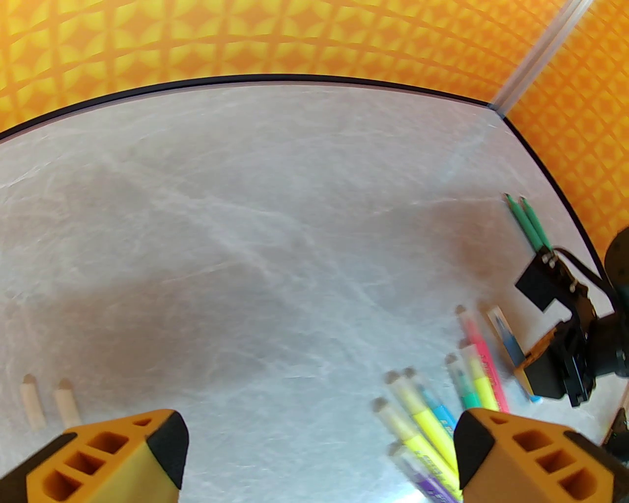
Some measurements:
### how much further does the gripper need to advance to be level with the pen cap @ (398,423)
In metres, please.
0.090

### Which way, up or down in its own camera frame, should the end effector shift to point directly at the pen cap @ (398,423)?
down

